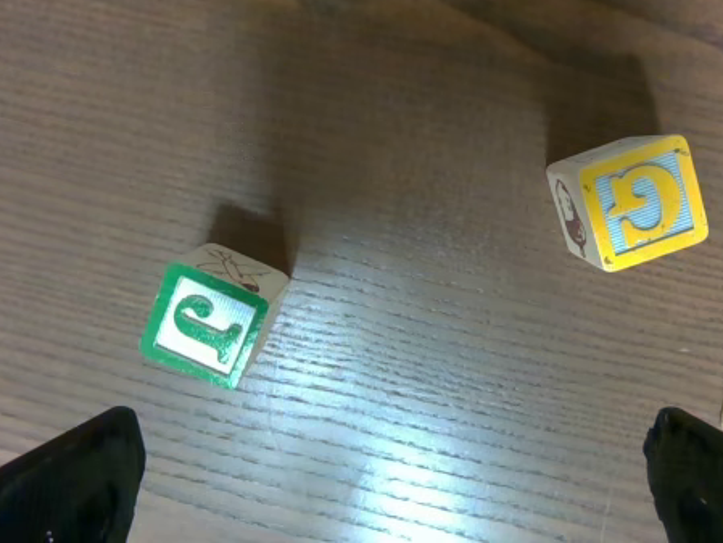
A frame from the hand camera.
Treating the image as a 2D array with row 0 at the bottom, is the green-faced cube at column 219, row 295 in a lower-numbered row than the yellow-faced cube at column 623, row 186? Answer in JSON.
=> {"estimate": "yes"}
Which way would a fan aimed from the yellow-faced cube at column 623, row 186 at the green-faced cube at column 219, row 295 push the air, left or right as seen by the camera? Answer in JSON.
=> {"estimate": "left"}
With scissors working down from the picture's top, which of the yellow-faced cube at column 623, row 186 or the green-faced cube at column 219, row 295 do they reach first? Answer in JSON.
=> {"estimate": "the yellow-faced cube"}
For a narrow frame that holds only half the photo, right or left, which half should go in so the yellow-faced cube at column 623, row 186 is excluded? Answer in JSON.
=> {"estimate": "left"}
